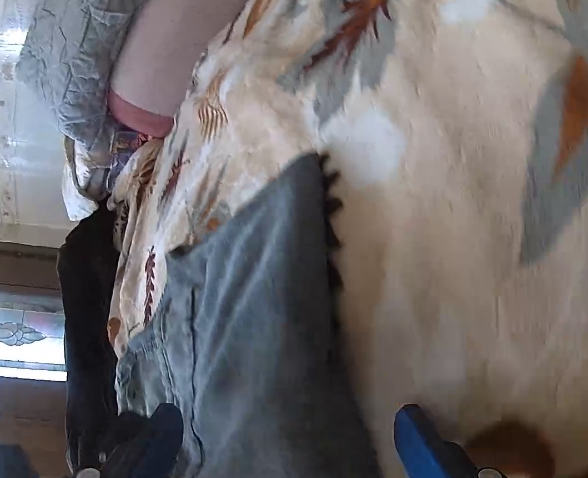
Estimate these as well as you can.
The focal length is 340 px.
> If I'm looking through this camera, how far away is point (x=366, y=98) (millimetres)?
About 170mm.
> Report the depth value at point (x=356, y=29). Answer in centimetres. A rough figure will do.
The depth is 19cm.
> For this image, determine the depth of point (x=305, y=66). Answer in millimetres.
About 232mm.
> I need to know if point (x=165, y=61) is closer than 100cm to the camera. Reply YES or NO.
YES
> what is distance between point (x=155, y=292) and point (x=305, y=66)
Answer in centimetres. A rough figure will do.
Estimated: 37cm.
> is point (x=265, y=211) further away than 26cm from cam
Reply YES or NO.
NO
